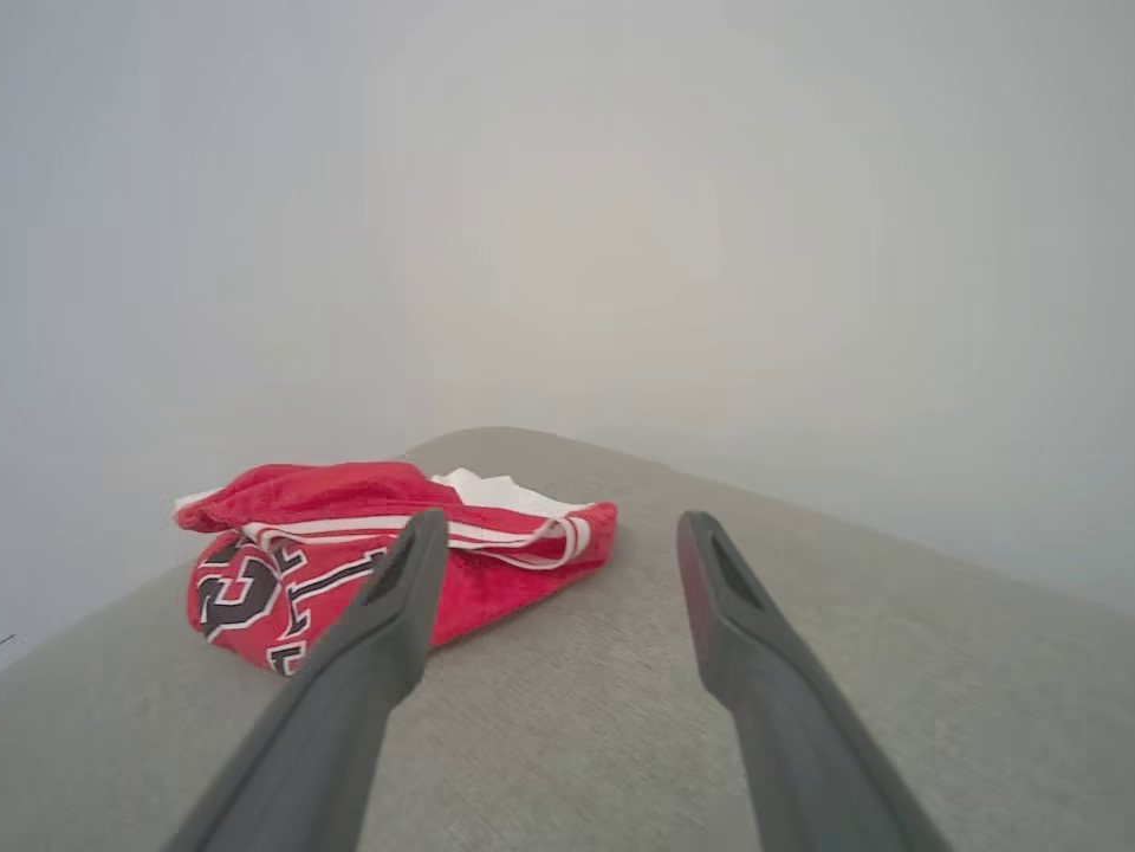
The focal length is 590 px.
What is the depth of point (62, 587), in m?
0.926
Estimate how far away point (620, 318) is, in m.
0.613
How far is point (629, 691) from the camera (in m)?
0.271
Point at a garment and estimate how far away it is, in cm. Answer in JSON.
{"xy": [306, 522], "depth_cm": 31.9}
